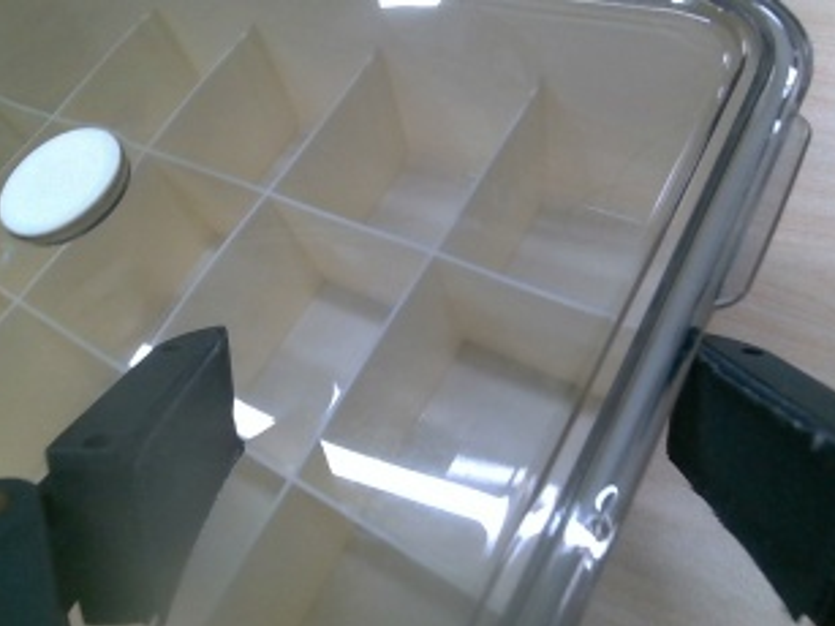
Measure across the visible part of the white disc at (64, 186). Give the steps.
Real size ≈ 3.4 cm
Endpoints: (16, 235), (114, 137)
Apparent size = √((114 − 16)² + (235 − 137)²) = 139 px
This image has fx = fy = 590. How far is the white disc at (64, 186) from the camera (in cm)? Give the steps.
Distance from the camera = focal length × real size ÷ apparent size = 590 × 3.4 ÷ 139 = 14.4 cm
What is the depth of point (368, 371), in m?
0.14
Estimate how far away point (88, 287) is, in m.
0.19
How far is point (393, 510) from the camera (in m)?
0.17
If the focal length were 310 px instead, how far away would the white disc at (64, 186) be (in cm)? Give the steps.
Distance from the camera = focal length × real size ÷ apparent size = 310 × 3.4 ÷ 139 = 7.6 cm
